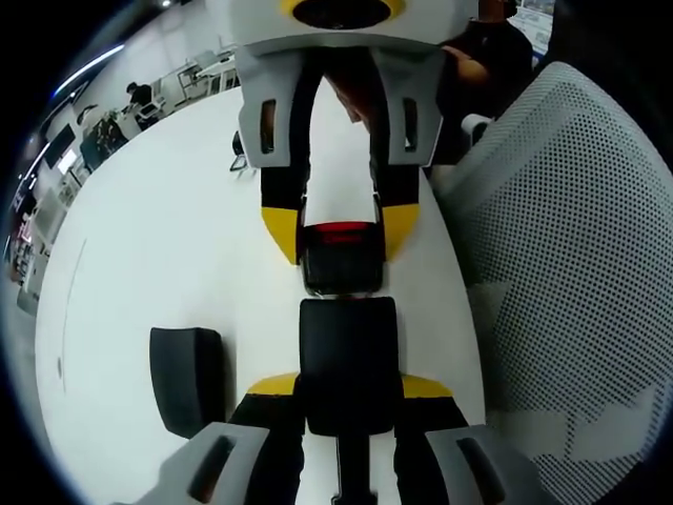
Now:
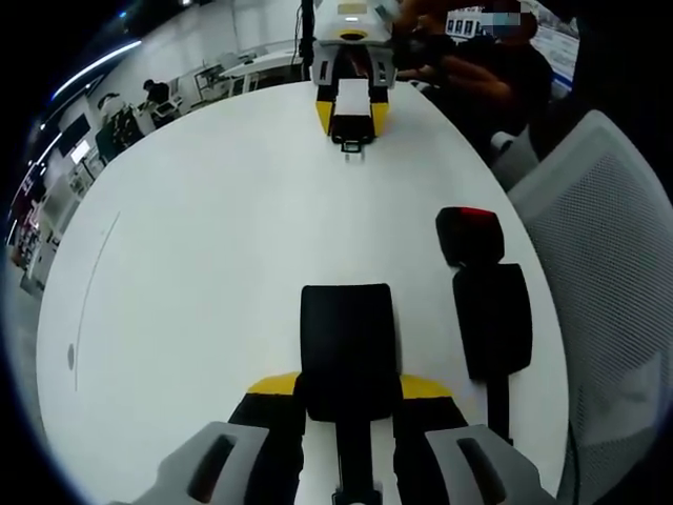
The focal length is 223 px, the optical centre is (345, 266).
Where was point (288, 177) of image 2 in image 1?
[187, 202]
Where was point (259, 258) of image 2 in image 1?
[154, 287]
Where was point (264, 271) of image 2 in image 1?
[155, 300]
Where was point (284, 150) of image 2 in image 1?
[194, 172]
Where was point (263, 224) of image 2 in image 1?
[161, 254]
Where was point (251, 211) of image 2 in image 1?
[156, 242]
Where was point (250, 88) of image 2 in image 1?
[227, 86]
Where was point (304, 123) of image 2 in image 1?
[223, 135]
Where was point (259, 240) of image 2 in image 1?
[156, 270]
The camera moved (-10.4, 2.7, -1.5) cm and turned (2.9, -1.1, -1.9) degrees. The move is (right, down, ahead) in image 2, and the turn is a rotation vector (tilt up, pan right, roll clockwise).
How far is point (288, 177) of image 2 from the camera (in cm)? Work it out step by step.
Same point in image 1: (187, 202)
Lens distortion: too large to triangulate
Depth by eye ≈ 20.8 cm
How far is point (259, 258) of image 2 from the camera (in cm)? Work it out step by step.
Same point in image 1: (154, 287)
Lens distortion: too large to triangulate
Depth by eye ≈ 16.3 cm
